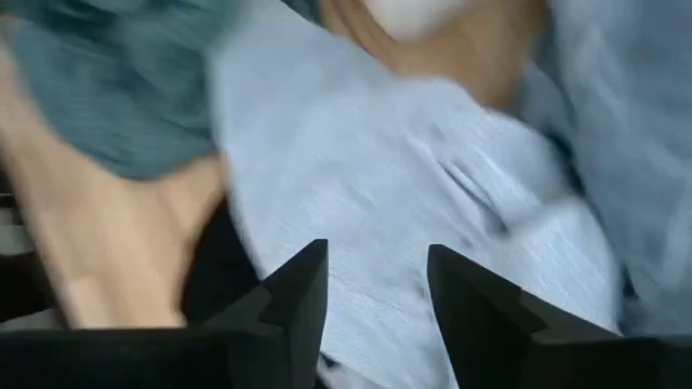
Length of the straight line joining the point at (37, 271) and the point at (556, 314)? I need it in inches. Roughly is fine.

18 inches.

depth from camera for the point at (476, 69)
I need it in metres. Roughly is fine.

0.30 metres.

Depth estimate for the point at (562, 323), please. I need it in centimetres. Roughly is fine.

6 centimetres.

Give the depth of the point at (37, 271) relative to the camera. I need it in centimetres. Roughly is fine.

34 centimetres.

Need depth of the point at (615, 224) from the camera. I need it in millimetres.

180 millimetres.

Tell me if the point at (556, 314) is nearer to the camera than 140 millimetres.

Yep.

